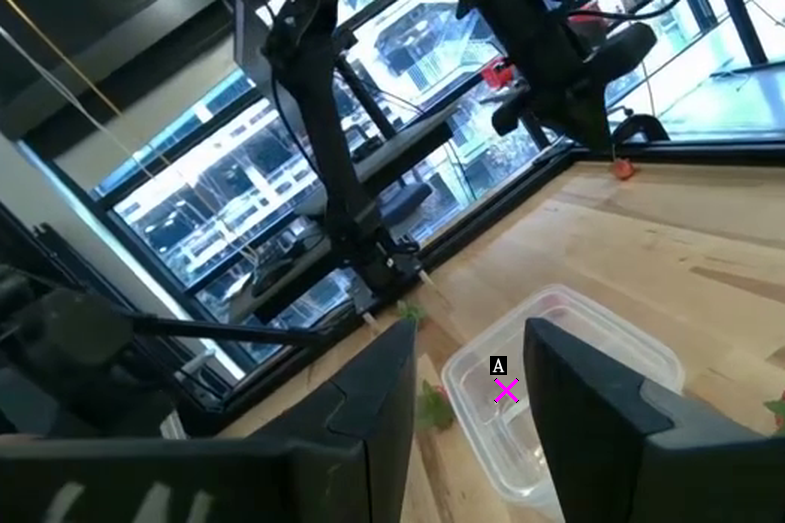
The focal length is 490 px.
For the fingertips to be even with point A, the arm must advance twenty-six centimetres.
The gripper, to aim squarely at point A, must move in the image down.
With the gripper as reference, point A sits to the right.
